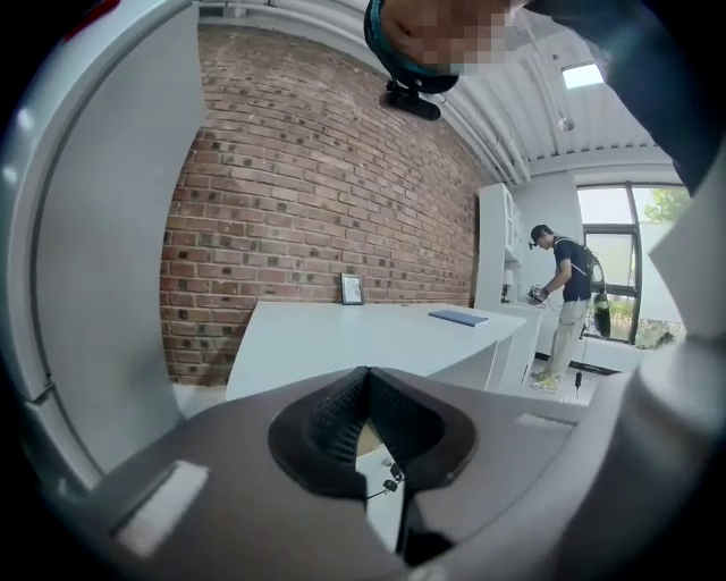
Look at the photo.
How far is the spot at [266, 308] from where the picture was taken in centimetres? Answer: 54 cm
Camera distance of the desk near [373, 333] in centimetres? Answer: 43 cm
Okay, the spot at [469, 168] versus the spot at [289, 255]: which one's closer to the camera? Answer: The spot at [289, 255]
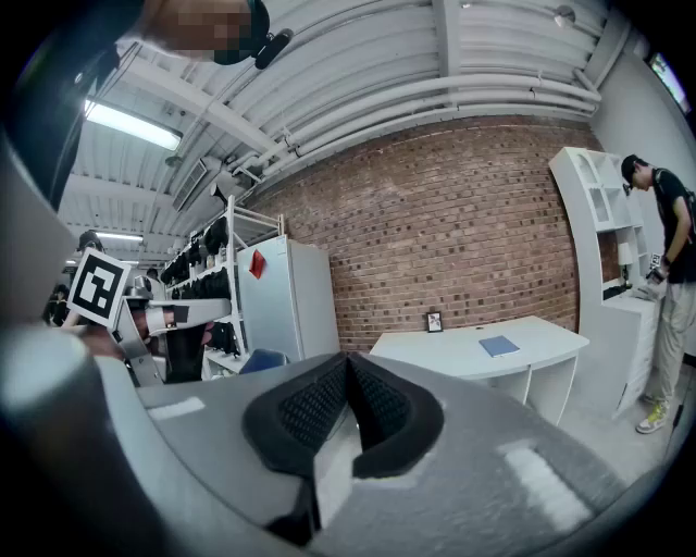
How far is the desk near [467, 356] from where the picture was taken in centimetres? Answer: 65 cm
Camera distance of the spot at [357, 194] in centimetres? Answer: 139 cm
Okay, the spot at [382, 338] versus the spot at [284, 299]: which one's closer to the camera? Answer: The spot at [284, 299]
